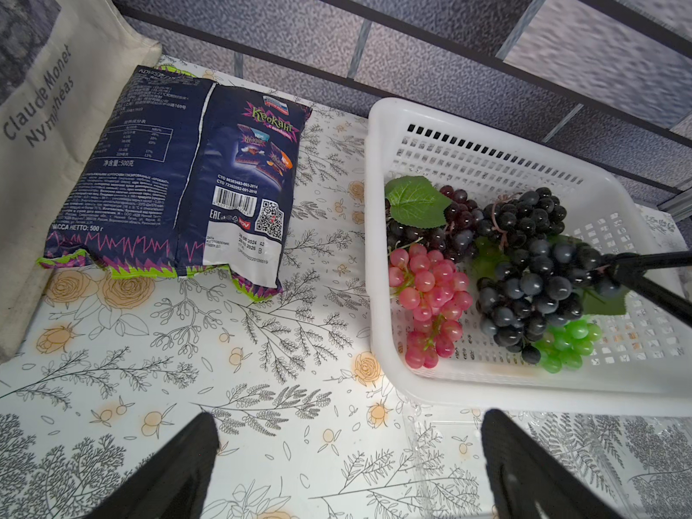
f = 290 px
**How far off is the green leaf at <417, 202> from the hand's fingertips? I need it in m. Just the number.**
0.249

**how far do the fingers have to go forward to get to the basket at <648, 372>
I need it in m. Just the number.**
0.159

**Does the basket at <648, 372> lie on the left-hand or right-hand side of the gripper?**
right

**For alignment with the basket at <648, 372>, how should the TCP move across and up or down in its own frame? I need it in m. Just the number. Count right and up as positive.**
(0.318, -0.150)

